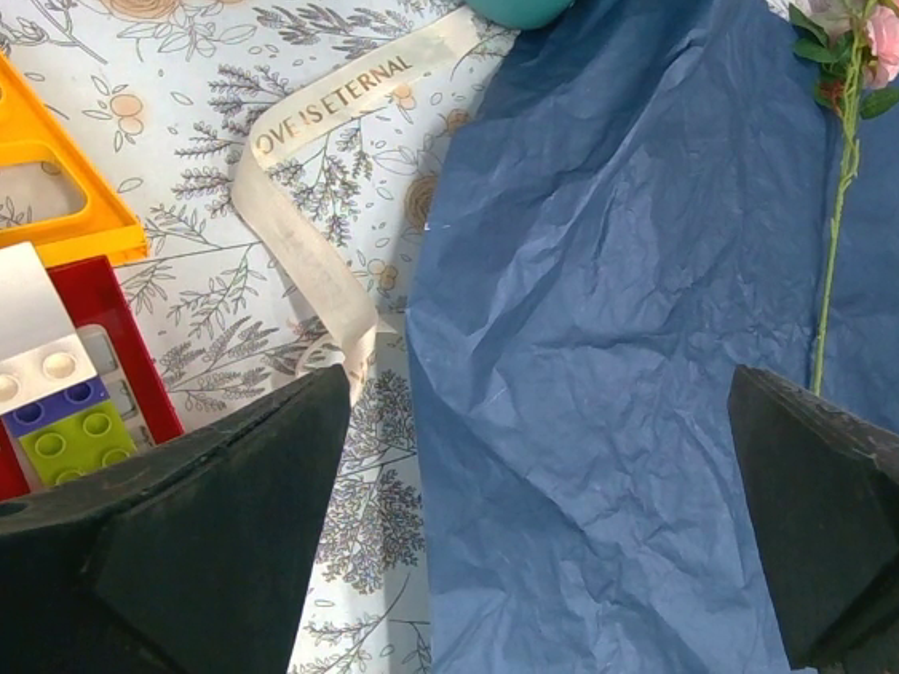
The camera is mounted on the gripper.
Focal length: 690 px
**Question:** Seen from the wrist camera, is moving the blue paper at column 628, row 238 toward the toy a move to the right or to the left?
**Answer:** left

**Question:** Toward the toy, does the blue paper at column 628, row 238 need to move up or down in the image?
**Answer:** up

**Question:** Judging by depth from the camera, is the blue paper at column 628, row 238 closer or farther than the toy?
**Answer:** farther

